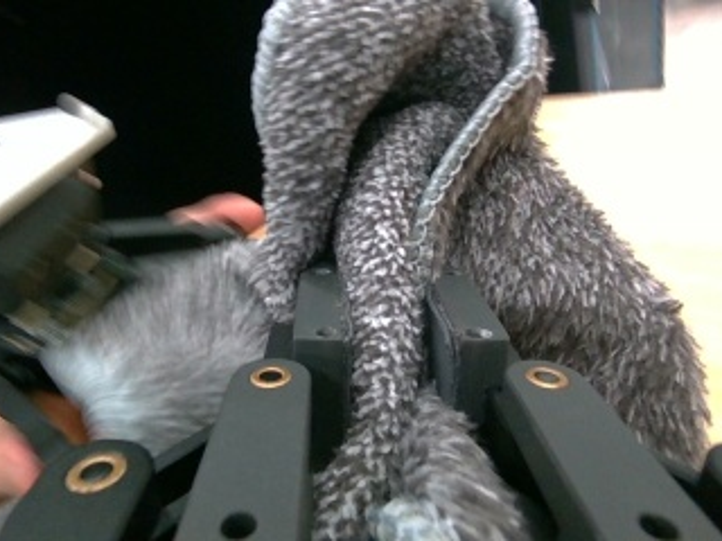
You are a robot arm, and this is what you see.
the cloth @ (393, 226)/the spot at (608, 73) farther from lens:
The spot at (608, 73).
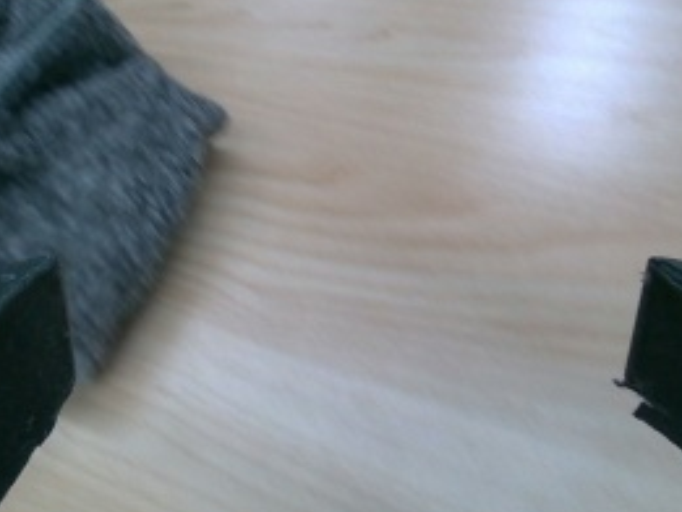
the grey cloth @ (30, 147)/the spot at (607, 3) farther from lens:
The spot at (607, 3).
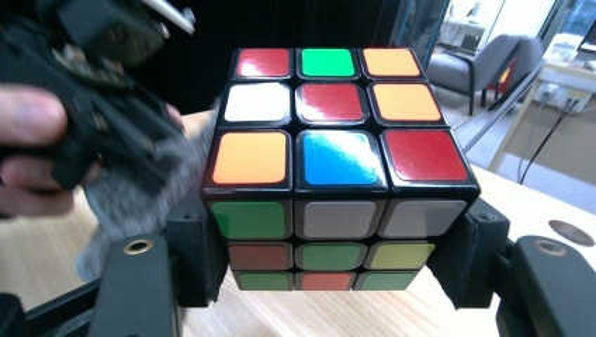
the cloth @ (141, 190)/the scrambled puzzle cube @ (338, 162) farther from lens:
The cloth.
